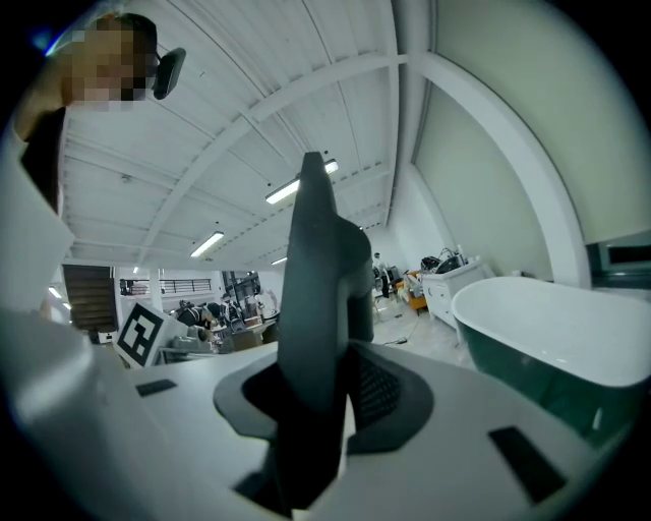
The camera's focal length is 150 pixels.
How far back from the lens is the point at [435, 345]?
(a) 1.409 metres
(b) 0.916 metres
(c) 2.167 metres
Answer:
(a) 1.409 metres
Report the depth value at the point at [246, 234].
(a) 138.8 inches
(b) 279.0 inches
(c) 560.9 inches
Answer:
(a) 138.8 inches
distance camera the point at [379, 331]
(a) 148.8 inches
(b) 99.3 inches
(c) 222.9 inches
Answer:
(b) 99.3 inches
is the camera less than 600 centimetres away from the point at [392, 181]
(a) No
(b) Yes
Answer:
(b) Yes
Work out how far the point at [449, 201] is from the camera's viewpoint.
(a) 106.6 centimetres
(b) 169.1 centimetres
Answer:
(b) 169.1 centimetres
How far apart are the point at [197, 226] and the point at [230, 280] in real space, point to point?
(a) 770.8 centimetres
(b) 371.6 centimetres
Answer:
(b) 371.6 centimetres
